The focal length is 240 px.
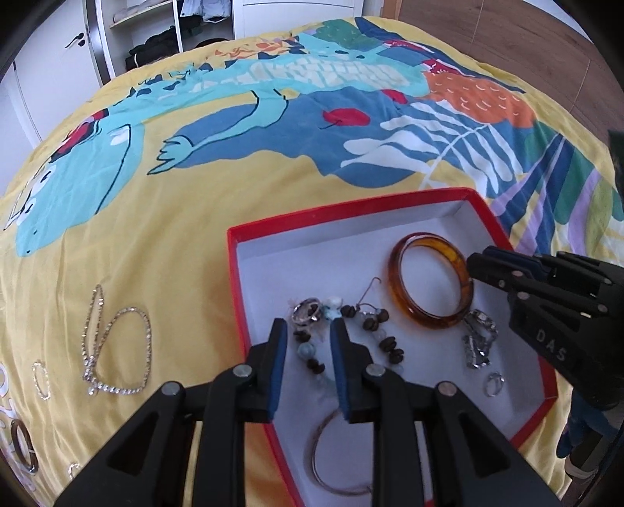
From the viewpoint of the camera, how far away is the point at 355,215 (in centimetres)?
15.7

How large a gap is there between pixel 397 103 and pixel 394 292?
31.7cm

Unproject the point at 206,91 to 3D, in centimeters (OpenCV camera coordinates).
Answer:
(-17.6, -29.6, 30.8)

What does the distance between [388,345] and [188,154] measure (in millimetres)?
262

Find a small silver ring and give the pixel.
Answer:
(493, 384)

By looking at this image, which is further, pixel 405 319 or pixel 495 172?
pixel 495 172

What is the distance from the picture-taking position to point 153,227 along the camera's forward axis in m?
0.172

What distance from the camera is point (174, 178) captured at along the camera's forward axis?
0.201 m

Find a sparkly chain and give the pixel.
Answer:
[113, 343]

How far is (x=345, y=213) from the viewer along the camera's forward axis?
15.2 cm

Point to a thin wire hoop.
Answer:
[332,464]

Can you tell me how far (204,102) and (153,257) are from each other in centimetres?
27.6

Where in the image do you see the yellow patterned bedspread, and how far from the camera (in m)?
(156, 234), 0.170 m

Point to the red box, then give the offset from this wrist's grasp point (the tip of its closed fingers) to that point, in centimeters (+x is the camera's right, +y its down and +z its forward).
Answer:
(351, 209), offset (2.8, -6.9, 2.0)

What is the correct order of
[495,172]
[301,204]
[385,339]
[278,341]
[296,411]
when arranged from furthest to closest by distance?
[495,172] → [301,204] → [385,339] → [296,411] → [278,341]

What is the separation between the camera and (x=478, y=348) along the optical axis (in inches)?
5.39

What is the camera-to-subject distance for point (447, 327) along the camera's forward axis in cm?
14.5

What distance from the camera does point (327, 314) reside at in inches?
5.67

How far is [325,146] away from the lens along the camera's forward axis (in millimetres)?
226

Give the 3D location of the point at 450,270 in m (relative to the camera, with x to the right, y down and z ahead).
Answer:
(0.114, 0.006, 0.169)

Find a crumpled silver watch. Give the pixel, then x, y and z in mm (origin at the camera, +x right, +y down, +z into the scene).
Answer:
(478, 343), at (126, 60, 138)

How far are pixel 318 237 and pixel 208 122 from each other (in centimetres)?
23.1

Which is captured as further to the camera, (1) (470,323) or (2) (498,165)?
(2) (498,165)
